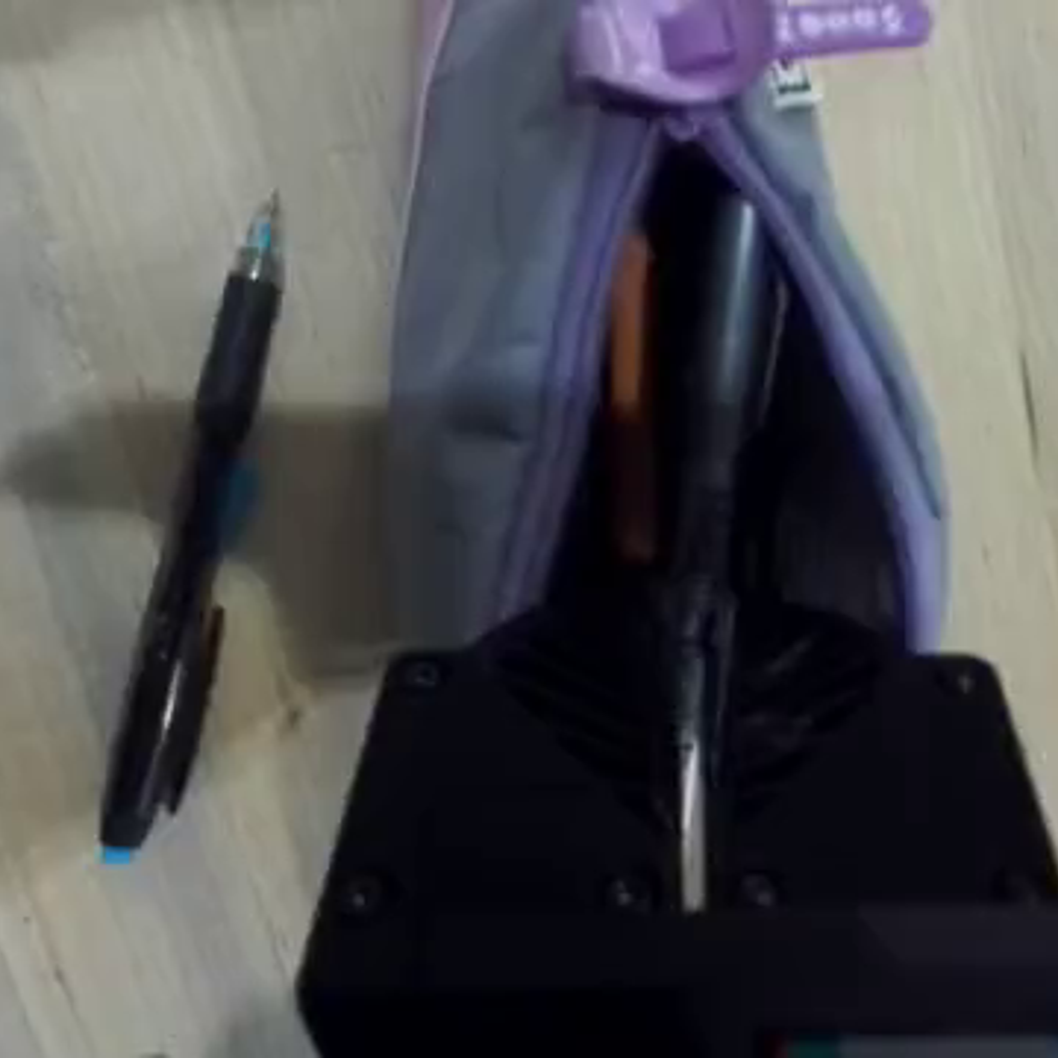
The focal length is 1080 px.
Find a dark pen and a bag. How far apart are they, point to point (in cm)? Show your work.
Dark pen: at (183, 621), depth ≈ 23.8 cm
Bag: at (542, 151), depth ≈ 19.0 cm
Offset across the image ≈ 12.3 cm
Depth offset = 23.8 − 19.0 = 4.8 cm
Total distance = √(offset across the image² + depth offset²) = √(12.3² + 4.8²) = 13.2 cm
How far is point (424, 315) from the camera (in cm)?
20.8
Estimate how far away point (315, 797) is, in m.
0.26
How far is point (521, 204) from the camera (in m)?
0.20
